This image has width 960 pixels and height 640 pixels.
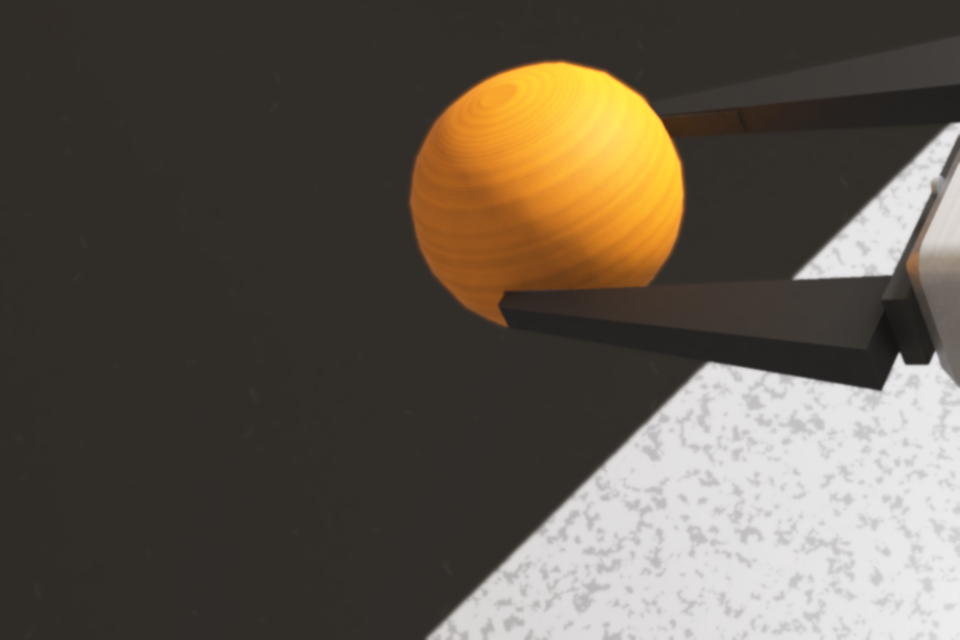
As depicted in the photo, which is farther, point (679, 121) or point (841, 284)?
point (679, 121)

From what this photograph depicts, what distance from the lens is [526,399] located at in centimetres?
194.2

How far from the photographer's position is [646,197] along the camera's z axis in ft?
1.545

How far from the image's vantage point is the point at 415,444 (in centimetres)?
193.6

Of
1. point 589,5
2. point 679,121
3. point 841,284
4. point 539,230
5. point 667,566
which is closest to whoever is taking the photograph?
point 841,284

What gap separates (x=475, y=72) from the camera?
7.084 ft

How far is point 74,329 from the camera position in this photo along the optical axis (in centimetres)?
206.7

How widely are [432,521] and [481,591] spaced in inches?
41.19

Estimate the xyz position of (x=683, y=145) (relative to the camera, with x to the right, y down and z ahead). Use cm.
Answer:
(21.1, -18.1, 206.8)

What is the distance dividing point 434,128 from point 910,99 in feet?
0.375

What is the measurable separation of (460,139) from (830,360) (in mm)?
113

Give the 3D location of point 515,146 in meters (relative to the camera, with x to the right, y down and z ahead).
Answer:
(0.008, -0.040, 0.466)

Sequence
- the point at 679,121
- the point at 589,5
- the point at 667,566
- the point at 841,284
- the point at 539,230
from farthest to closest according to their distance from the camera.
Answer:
the point at 589,5
the point at 667,566
the point at 679,121
the point at 539,230
the point at 841,284

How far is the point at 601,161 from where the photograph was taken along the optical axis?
1.525ft

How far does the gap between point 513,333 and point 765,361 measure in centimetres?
156.2

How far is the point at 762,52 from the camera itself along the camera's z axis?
2.113m

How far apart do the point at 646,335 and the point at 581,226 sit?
0.120 ft

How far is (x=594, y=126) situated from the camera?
1.535 feet

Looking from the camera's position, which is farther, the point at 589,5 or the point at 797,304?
the point at 589,5

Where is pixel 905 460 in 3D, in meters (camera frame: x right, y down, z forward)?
(0.181, 0.060, 0.849)

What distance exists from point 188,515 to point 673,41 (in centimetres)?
72.1

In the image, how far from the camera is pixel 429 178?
47.9 cm
